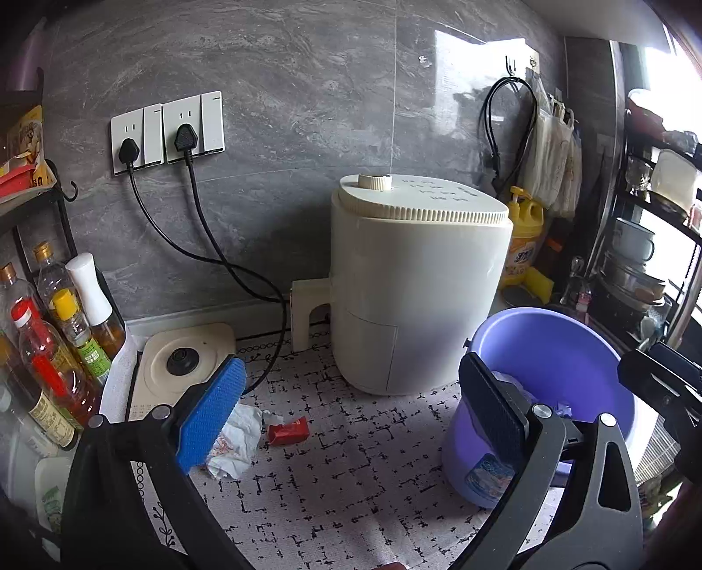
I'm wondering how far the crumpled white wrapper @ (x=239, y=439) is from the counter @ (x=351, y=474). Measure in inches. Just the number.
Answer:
5.2
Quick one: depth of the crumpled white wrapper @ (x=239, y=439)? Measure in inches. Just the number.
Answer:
9.7
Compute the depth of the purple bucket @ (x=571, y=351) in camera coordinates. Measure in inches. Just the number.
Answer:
8.8
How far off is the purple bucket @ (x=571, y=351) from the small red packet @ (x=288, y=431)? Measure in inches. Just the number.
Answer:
13.2
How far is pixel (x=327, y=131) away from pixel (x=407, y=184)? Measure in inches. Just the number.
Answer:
5.9
